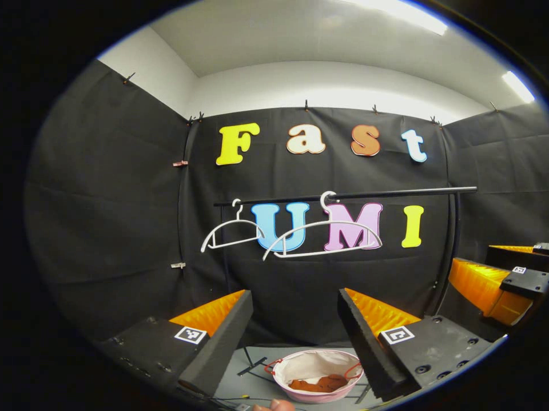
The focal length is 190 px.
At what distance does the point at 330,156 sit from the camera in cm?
104.2

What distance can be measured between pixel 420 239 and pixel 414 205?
0.253 m

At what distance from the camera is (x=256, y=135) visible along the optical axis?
1.122 m

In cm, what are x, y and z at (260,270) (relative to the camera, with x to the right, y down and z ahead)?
(-9.0, 43.4, 101.9)

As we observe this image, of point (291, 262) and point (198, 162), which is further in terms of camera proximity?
point (198, 162)

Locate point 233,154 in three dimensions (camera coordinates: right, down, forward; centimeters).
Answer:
(-27.5, -37.1, 112.9)

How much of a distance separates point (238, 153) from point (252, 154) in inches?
3.89

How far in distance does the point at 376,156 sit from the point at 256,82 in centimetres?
122.6

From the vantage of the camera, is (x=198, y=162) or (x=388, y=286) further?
(x=198, y=162)

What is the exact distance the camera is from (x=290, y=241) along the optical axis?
3.329 ft

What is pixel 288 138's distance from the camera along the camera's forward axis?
3.570ft

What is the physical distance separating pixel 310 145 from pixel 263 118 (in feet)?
1.331

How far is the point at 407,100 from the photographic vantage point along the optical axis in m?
0.938

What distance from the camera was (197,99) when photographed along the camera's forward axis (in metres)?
1.346

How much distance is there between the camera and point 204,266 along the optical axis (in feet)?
3.489

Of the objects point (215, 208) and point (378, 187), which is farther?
point (215, 208)

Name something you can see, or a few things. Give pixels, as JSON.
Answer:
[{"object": "laundry hamper", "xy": [316, 395]}]

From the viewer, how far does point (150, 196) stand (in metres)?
0.874
